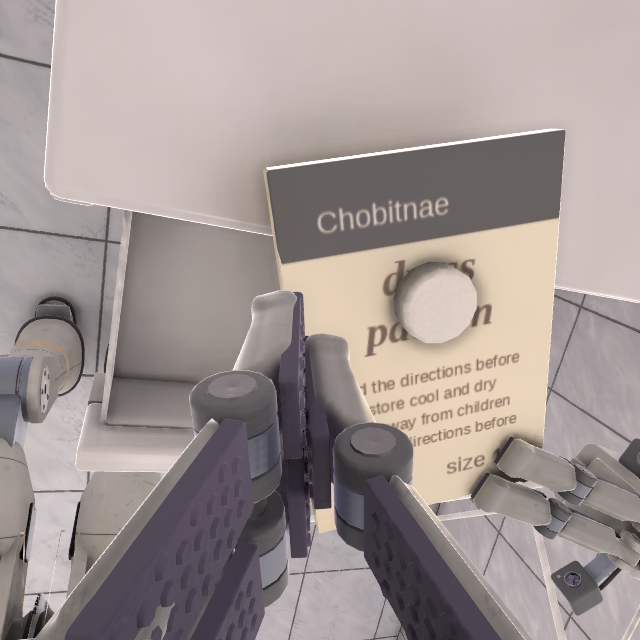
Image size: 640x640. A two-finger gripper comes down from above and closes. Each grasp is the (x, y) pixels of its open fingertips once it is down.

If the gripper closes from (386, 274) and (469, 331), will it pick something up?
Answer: Yes

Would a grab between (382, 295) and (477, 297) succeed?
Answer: Yes

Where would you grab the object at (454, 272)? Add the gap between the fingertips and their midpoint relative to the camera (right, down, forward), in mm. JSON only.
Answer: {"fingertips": [[392, 347], [472, 248]], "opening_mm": 60, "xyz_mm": [54, -10, 248]}

